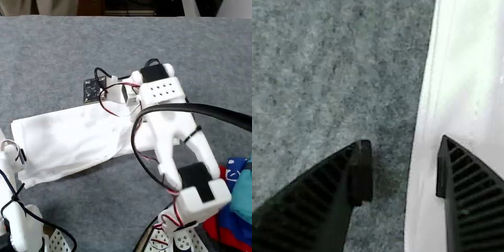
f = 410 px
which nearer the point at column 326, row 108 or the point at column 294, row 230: the point at column 294, row 230
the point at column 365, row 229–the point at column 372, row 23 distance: 7.0 centimetres
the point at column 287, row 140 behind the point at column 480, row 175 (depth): 3.1 centimetres
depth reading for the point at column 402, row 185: 14.1 centimetres
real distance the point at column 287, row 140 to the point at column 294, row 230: 5.1 centimetres
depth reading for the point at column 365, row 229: 14.5 centimetres
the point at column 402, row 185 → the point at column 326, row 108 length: 3.7 centimetres
